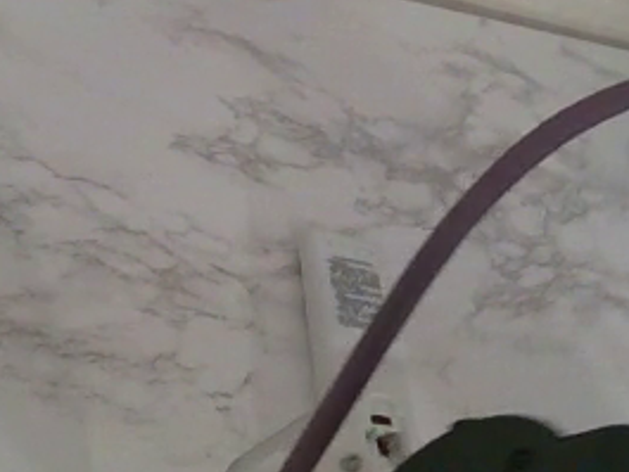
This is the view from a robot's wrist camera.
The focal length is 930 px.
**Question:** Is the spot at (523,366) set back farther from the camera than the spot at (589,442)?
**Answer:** yes

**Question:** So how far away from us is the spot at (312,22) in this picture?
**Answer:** Approximately 25.0 in.

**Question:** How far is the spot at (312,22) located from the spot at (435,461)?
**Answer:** Somewhere around 19.3 in.

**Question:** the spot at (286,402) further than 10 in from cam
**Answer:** yes

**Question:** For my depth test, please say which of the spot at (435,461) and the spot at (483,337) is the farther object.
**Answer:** The spot at (483,337) is further away.

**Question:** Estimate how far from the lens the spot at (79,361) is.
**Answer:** 16.0 in from the camera.

